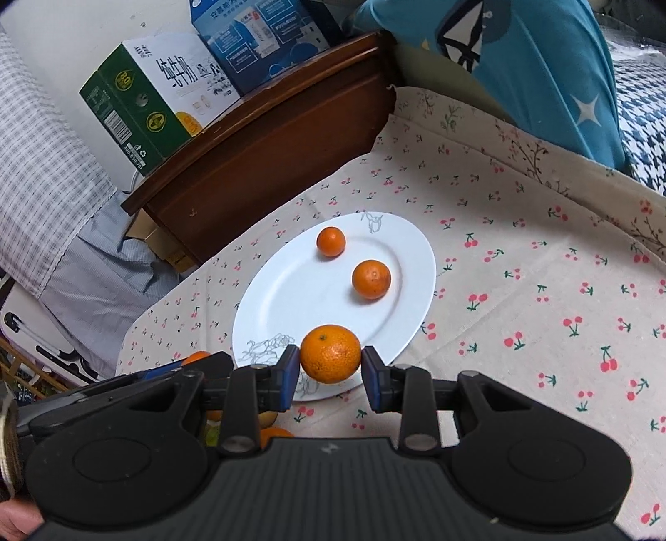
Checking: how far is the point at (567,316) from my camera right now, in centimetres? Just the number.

16.0

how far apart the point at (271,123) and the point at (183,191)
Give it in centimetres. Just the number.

17.6

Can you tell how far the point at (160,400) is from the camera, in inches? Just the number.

3.0

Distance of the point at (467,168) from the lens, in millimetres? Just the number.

284

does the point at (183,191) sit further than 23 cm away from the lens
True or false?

true

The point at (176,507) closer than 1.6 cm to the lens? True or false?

false

